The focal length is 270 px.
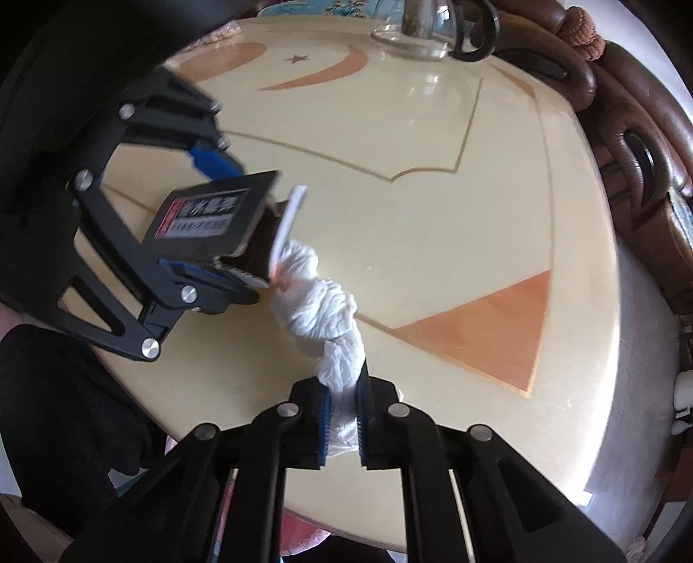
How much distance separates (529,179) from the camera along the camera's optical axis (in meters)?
0.196

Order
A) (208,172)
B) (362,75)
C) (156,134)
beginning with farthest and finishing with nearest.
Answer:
1. (362,75)
2. (208,172)
3. (156,134)

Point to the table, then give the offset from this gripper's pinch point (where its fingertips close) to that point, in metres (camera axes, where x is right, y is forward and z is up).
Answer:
(432, 242), offset (0.058, 0.037, 0.069)

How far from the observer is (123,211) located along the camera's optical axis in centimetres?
17.4

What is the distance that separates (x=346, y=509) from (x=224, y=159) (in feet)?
0.685

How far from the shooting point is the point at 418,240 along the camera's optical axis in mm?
166

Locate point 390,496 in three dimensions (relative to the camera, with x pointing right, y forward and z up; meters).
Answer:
(0.026, 0.115, -0.114)

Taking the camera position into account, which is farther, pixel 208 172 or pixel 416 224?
pixel 416 224

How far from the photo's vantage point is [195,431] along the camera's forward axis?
0.064m

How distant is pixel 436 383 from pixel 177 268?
141 mm

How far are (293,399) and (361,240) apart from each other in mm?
108

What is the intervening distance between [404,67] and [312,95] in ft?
0.524

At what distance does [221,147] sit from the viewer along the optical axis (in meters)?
0.121

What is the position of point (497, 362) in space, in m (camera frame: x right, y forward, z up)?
(0.095, 0.140, -0.043)

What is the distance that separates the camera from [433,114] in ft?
0.719

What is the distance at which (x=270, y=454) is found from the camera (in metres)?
0.058

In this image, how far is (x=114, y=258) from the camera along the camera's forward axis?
6.8 centimetres

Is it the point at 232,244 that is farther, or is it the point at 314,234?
the point at 314,234
